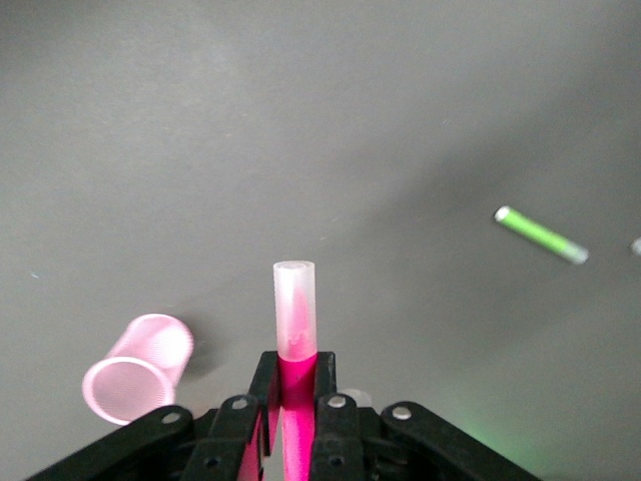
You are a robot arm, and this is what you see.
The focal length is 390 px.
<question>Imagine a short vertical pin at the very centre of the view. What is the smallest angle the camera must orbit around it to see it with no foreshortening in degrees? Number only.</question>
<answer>71</answer>
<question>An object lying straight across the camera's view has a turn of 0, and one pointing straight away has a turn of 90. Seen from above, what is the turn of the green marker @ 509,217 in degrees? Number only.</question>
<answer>27</answer>
